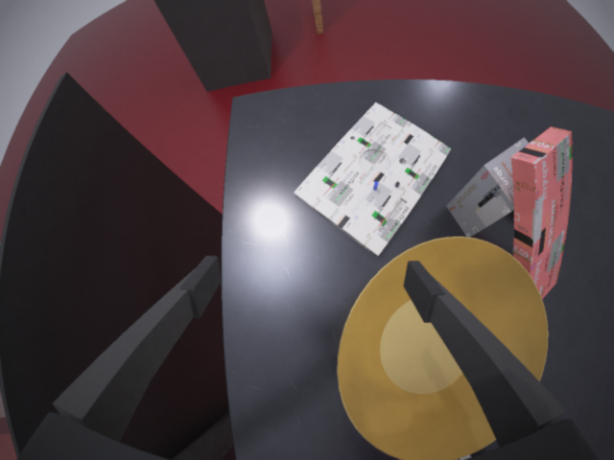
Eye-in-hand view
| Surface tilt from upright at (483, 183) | 0 deg |
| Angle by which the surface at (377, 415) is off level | 61 deg |
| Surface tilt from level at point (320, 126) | 0 deg |
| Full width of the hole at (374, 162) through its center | 1.8 in |
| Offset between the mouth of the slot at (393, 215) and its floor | 0.3 in |
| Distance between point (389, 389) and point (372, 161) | 12.2 in |
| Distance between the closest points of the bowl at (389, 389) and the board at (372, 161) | 2.1 in |
